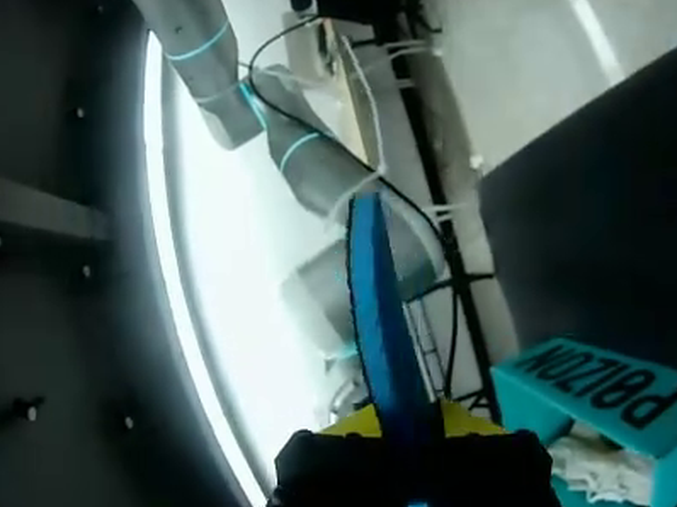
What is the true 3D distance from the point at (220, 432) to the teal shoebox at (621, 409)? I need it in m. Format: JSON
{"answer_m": 2.99}
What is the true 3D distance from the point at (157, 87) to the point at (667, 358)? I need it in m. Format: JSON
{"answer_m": 4.03}
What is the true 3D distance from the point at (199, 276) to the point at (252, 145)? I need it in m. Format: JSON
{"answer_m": 1.28}
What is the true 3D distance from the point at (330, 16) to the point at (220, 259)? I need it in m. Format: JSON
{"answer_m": 2.18}
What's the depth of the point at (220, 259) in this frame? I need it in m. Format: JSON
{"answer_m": 3.14}
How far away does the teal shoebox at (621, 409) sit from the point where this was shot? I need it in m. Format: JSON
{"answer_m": 0.29}
